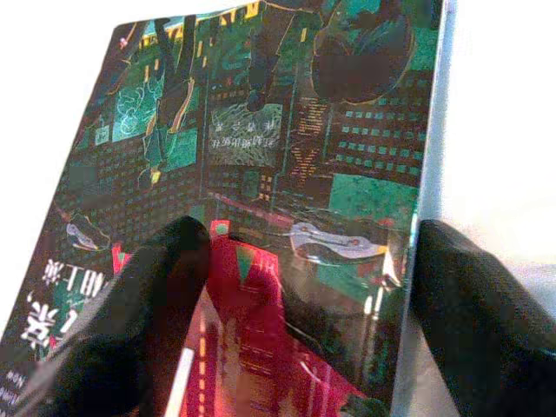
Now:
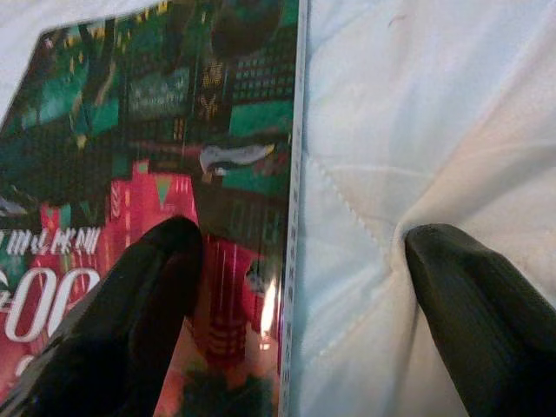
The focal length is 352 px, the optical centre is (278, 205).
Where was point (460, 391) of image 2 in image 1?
on the gripper
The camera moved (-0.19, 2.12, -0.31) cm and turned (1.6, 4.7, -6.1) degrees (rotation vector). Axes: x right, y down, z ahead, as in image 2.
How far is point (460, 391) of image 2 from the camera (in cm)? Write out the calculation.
Same point in image 1: it moves with the camera, so can't triangulate
Estimated depth ≈ 7.4 cm
